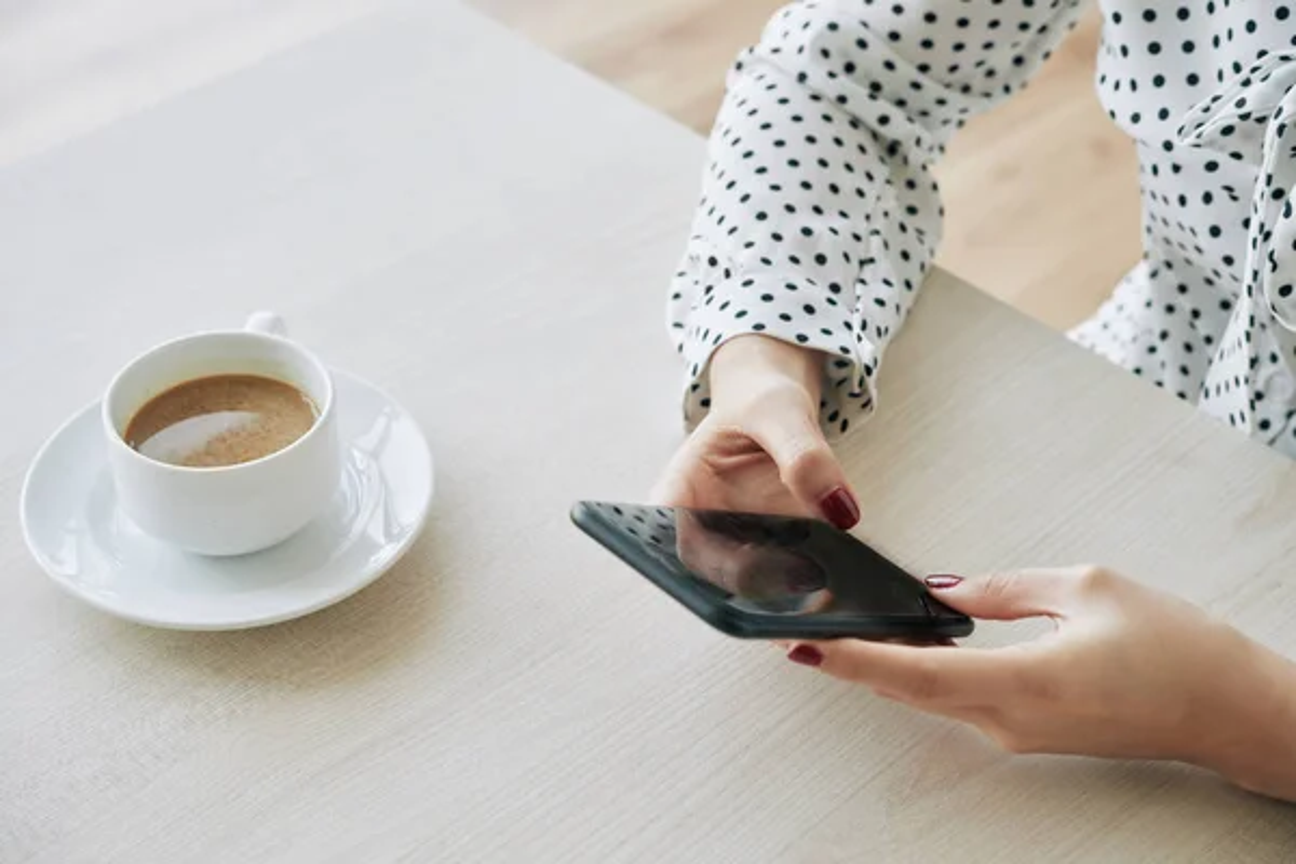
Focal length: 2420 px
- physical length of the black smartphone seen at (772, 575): 14.0cm
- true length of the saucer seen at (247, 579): 14.8cm
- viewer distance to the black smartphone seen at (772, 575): 82.1cm
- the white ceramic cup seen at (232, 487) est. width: 8.9cm
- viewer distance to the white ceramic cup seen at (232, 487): 85.7cm
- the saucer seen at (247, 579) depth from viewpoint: 88.3cm
